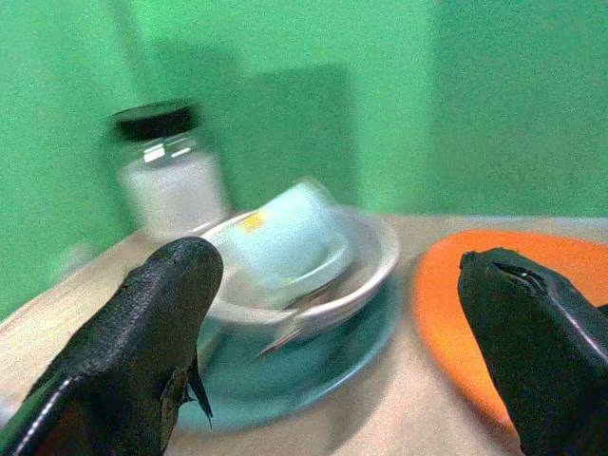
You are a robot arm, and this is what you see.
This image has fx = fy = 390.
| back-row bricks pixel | No back-row bricks visible |
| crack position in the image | Crack not visible |
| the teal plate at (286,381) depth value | 24.6 centimeters |
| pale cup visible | Yes |
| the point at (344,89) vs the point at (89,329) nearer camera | The point at (89,329) |
